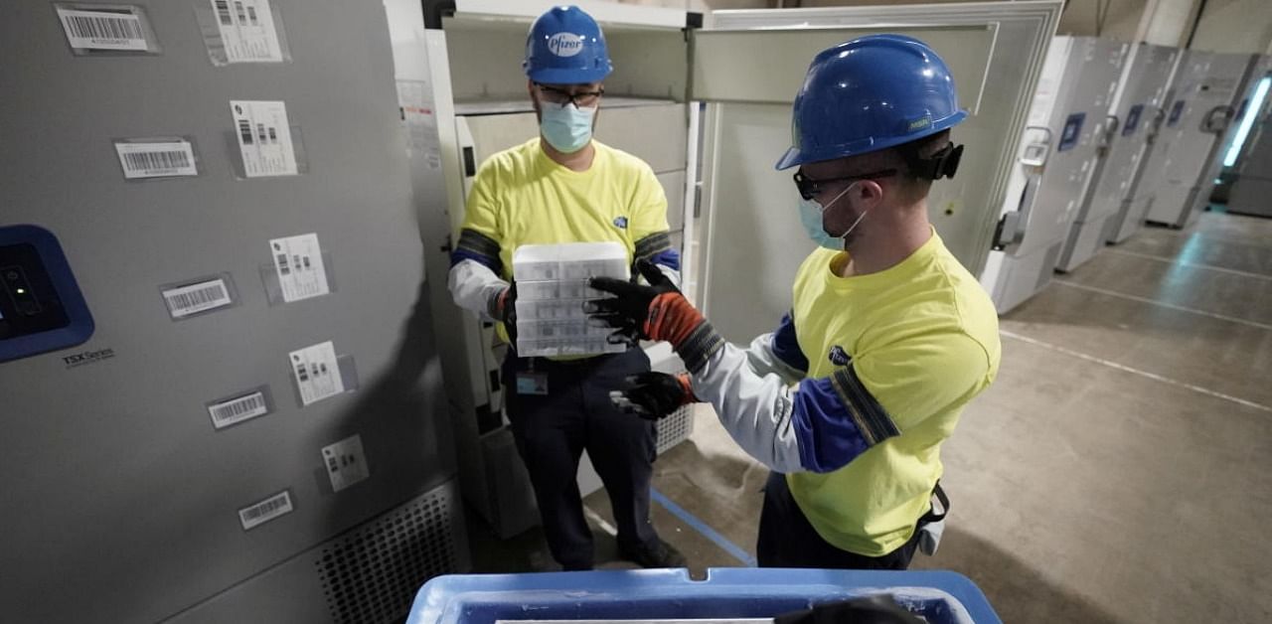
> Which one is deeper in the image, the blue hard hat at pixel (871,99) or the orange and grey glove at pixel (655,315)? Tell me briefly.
The orange and grey glove is the more distant one.
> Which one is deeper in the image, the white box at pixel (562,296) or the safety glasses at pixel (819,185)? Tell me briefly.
The white box is the more distant one.
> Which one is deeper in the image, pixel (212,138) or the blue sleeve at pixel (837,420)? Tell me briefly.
Pixel (212,138) is the more distant one.
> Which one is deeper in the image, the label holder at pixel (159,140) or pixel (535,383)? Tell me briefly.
Pixel (535,383) is the more distant one.
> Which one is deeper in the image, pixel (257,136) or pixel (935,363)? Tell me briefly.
Pixel (257,136) is the more distant one.
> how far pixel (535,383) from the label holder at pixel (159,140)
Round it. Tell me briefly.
About 83 centimeters.
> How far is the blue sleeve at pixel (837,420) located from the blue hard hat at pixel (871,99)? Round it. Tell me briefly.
Looks like 46 centimeters.
